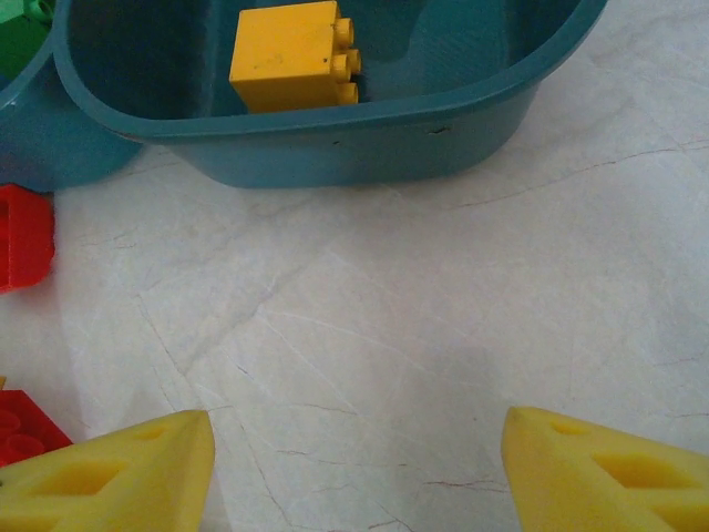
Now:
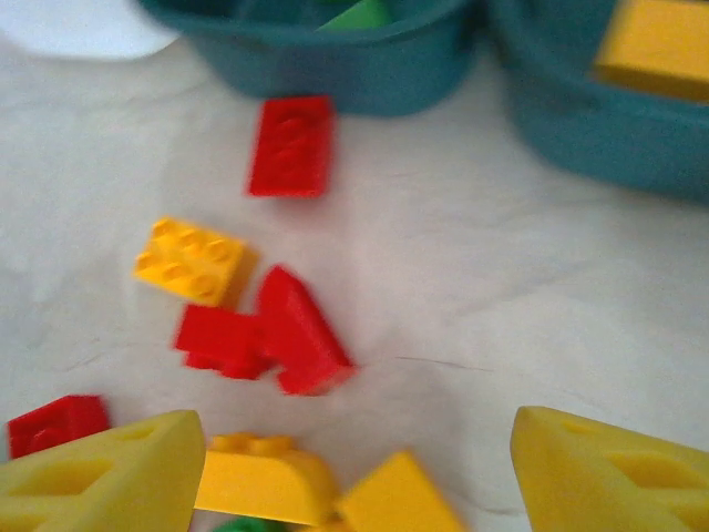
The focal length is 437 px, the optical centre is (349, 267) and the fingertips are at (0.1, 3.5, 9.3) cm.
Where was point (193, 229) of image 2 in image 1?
out of view
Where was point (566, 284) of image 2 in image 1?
[285, 295]
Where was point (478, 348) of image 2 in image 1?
[215, 387]
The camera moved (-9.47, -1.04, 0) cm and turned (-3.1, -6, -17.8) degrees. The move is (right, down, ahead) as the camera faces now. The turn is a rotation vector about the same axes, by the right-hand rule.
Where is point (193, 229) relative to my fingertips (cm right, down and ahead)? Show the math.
Same point in image 1: out of view, so can't triangulate
Depth ≈ 19.5 cm
Right of the camera = (x − centre x) × depth ÷ focal length = (193 − 349) × 19.5 ÷ 437 = -7.0 cm
Down from the camera = (y − centre y) × depth ÷ focal length = (229 − 267) × 19.5 ÷ 437 = -1.7 cm
From the fingertips = (right, down, depth) − fingertips = (-7.0, -1.7, 19.5) − (0.1, 3.5, 9.3) = (-7.1, -5.2, 10.2) cm
Between the fingers? no
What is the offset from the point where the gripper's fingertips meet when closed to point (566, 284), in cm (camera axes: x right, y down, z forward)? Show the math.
Same point in image 1: (285, 295)
Lens distortion: small
Without the rotation = (285, 295) rotated by (3.1, 6, 17.8) degrees = (329, 258)
Parallax in x = 329 − 566 = -237 px
Pixels from centre = 329 − 349 = -20 px
Depth = (focal length × move right − pixels from centre × move ahead) ÷ parallax = (437 × (-9.47) − (-20) × 0) ÷ (-237) = (-4138.39 − 0) ÷ (-237) = -4138.39 ÷ (-237) = 17.5 cm
Right of the camera = (x − centre x) × depth ÷ focal length = (566 − 349) × 17.5 ÷ 437 = 8.7 cm
Down from the camera = (y − centre y) × depth ÷ focal length = (284 − 267) × 17.5 ÷ 437 = 0.7 cm
From the fingertips = (right, down, depth) − fingertips = (8.7, 0.7, 17.5) − (0.1, 3.5, 9.3) = (8.6, -2.8, 8.2) cm
Between the fingers? no
